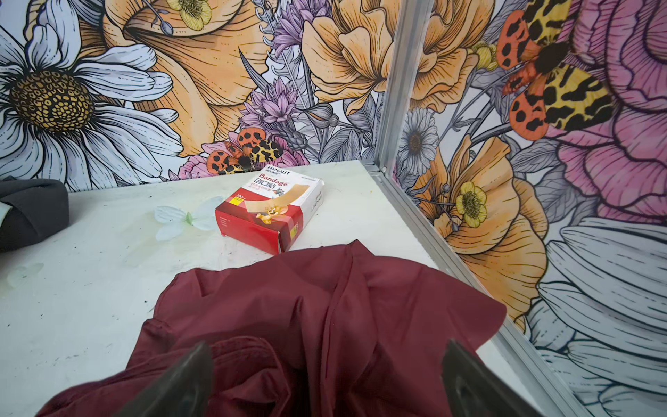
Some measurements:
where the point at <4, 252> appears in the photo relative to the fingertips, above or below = Above.
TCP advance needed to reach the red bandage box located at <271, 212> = 9 inches.
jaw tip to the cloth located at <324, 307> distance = 2 inches.
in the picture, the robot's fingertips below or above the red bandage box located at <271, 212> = Below.
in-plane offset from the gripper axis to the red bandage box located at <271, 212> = 3 inches left, 2 inches down.
